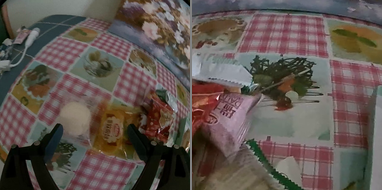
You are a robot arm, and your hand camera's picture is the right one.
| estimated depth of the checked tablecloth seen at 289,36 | 10.8in |
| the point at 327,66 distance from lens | 9.2in |
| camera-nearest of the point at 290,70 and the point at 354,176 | the point at 354,176 |
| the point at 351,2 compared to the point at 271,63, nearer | the point at 271,63 |
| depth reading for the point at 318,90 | 8.2in |
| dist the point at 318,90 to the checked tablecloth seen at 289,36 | 4.3in |
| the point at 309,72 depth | 8.9in |
